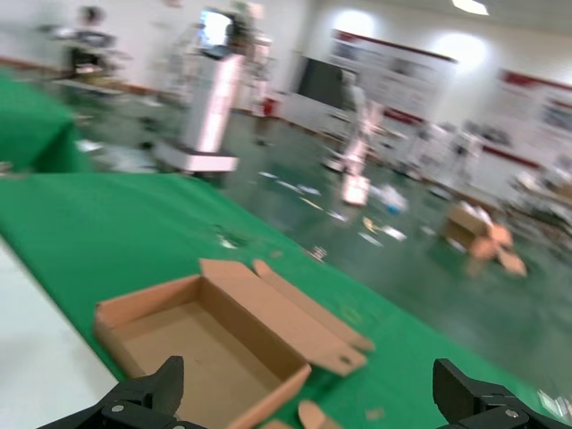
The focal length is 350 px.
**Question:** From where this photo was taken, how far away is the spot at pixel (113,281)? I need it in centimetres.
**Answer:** Approximately 58.7 centimetres.

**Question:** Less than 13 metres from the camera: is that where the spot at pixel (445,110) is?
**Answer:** yes

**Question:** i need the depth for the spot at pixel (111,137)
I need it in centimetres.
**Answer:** Estimated at 380.0 centimetres.

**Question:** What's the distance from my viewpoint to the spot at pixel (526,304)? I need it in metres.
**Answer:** That's 3.346 metres.

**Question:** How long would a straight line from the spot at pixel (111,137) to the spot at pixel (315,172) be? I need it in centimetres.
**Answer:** The distance is about 286.4 centimetres.

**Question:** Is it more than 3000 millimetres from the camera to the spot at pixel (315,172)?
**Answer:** yes

